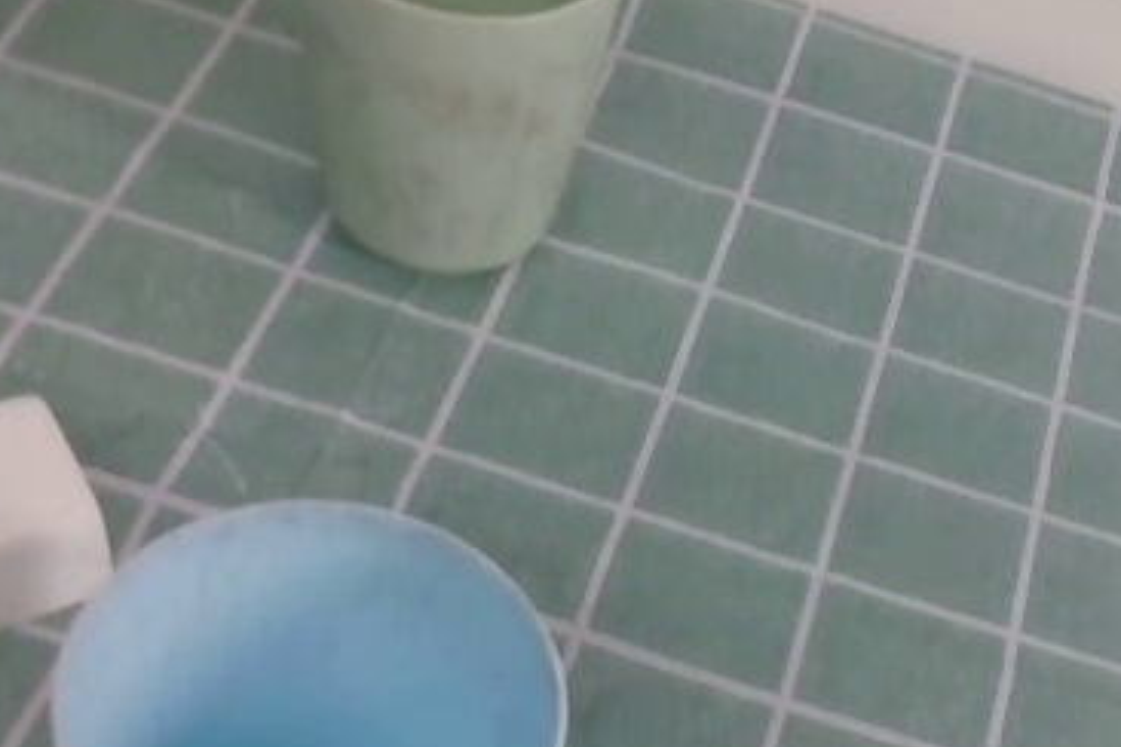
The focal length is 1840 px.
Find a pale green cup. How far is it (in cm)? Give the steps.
Position in the image: (427, 154)
Edges: (313, 79), (601, 79)
Apparent span = 601 - 313 = 288 px
Actual span ≈ 6.7 cm
Distance = focal length * actual span / apparent span = 1840 * 6.7 / 288 = 42.8 cm
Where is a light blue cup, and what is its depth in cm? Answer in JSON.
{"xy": [310, 696], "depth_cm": 34.3}
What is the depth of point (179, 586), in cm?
31.0
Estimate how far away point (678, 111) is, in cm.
53.6
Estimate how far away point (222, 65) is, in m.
0.51
